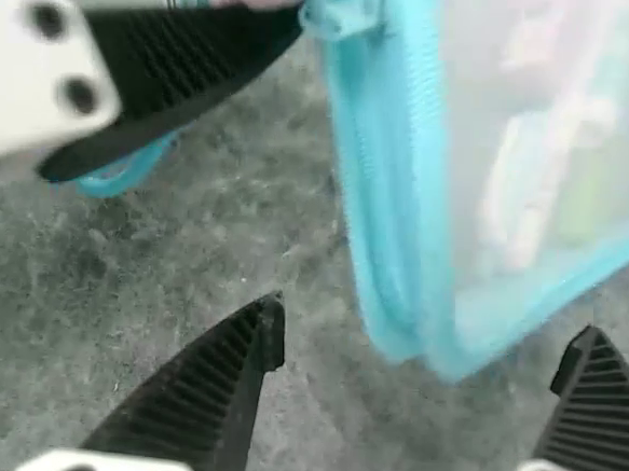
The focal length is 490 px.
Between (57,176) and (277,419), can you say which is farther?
(277,419)

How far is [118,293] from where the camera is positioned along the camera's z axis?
7.15 inches

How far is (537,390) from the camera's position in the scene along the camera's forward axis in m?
0.218

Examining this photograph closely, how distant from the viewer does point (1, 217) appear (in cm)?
17.4

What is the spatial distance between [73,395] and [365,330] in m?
0.111

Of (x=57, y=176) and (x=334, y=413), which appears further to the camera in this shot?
(x=334, y=413)

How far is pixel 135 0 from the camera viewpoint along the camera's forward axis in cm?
19.2

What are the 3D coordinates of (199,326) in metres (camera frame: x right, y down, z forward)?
(-0.044, 0.035, 0.187)

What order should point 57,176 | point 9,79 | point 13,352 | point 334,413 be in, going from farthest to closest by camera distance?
point 334,413
point 13,352
point 57,176
point 9,79

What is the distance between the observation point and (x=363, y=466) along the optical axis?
19.7cm

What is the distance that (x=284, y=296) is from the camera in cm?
19.5

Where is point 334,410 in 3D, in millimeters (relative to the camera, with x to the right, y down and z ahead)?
(8, 70, 196)

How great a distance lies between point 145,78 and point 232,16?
32 millimetres

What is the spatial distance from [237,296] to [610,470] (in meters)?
0.140

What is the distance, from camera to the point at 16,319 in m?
0.174

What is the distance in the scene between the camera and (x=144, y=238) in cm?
18.5

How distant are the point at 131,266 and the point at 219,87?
95mm

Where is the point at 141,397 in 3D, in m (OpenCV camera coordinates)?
(-0.033, 0.031, 0.095)

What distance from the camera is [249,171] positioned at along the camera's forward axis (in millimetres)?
196

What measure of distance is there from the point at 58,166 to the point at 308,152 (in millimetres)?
120

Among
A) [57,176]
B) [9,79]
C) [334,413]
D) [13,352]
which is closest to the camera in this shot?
[9,79]

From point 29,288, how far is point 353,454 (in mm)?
137

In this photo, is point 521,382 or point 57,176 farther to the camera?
point 521,382
